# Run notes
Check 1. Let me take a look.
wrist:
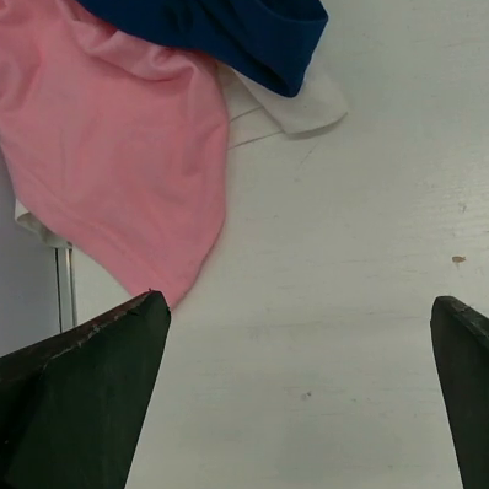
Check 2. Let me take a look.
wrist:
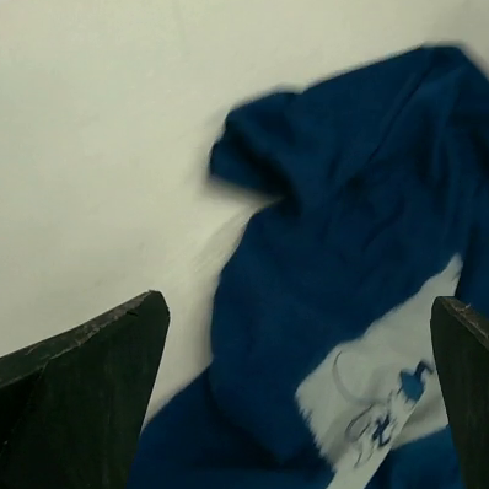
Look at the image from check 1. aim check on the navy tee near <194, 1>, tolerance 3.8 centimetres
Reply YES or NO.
NO.
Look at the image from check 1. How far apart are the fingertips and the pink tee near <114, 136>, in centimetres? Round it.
Around 22 centimetres.
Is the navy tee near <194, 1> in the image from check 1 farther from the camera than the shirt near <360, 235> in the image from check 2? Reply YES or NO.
NO.
